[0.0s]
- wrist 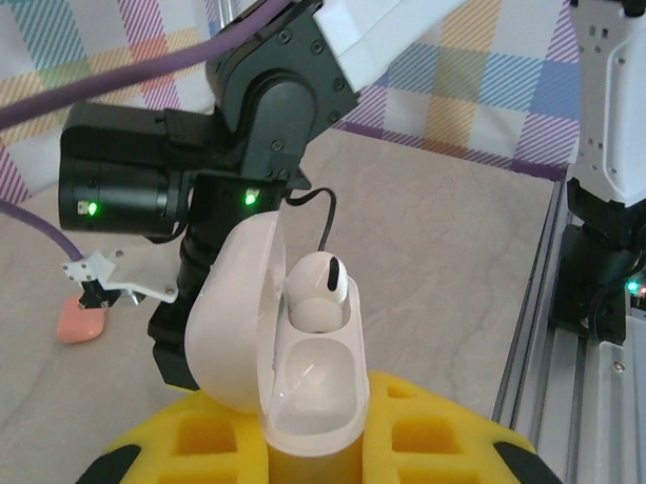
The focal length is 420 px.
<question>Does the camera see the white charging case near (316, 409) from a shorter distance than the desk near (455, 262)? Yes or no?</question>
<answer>Yes.</answer>
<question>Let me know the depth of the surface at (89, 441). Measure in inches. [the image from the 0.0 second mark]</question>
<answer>13.4 inches.</answer>
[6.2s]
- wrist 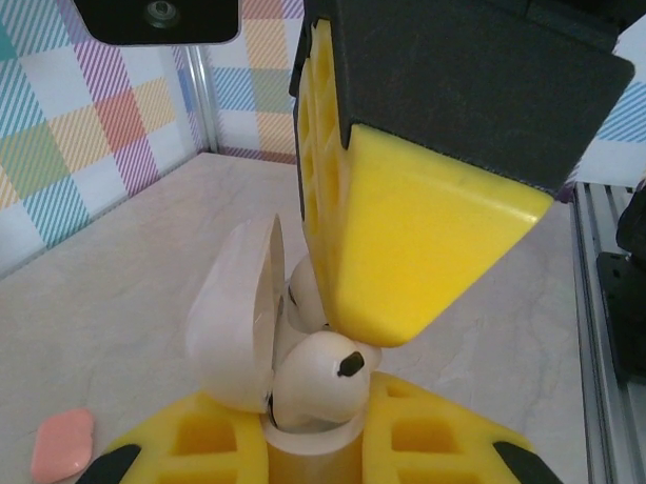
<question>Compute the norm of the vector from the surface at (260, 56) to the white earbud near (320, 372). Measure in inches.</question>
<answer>33.1 inches.</answer>
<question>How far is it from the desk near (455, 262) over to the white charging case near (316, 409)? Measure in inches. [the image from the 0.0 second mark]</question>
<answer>19.0 inches.</answer>
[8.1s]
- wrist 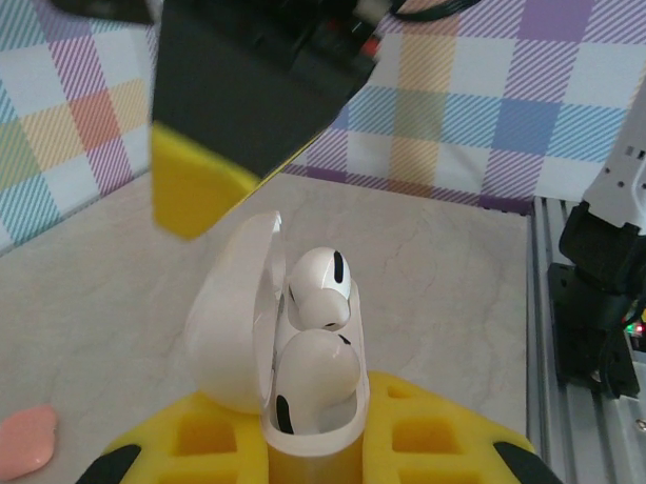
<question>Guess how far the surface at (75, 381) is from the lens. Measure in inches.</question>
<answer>16.2 inches.</answer>
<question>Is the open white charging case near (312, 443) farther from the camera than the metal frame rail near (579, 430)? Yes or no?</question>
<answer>No.</answer>
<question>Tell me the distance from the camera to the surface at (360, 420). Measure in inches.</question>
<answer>2.7 inches.</answer>
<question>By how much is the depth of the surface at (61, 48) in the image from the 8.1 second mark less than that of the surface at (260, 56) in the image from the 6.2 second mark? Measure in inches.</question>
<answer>6.5 inches.</answer>
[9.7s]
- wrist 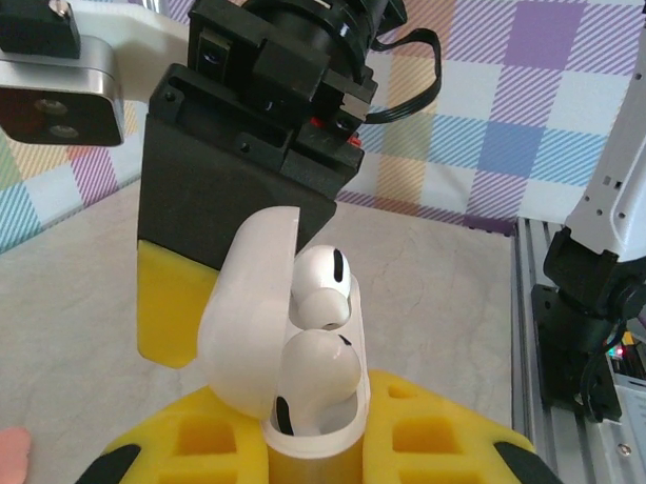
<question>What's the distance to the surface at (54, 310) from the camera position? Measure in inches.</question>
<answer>19.6 inches.</answer>
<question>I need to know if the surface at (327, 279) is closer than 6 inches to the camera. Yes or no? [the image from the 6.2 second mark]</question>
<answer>Yes.</answer>
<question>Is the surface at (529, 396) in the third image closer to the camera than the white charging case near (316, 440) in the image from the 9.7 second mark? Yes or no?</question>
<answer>No.</answer>
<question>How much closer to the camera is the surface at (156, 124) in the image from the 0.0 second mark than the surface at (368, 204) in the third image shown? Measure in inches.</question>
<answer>19.4 inches.</answer>
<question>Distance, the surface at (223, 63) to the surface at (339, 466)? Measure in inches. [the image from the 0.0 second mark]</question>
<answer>7.3 inches.</answer>
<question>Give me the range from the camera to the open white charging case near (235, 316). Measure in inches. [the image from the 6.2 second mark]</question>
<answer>2.5 inches.</answer>
